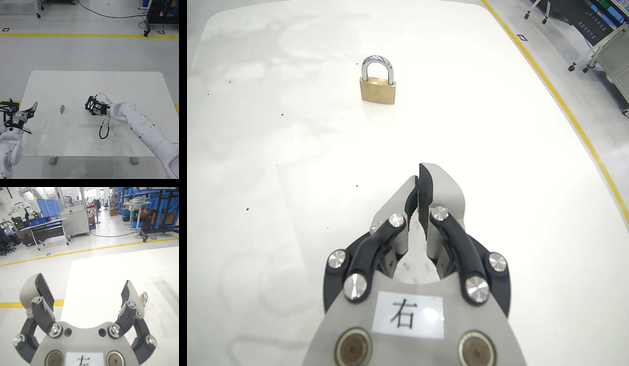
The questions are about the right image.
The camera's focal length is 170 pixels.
the padlock at <377, 89> grip opening	4.2 centimeters
the padlock at <377, 89> observed depth	20.6 centimeters
